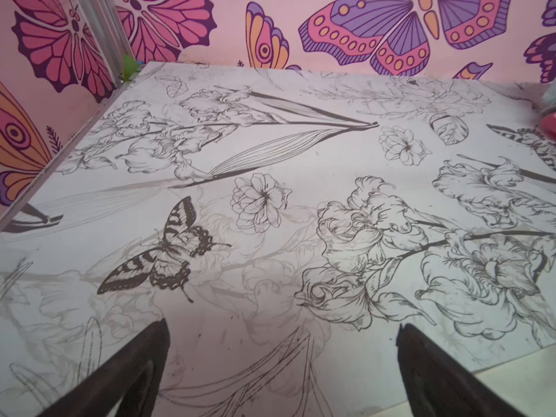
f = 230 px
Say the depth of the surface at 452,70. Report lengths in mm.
390 millimeters
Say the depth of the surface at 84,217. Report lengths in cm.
19.8 centimeters
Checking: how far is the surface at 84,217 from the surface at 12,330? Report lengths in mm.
81 millimeters
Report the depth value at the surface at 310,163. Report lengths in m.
0.243 meters
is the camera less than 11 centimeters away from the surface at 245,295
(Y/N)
N
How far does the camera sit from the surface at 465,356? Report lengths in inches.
5.7 inches
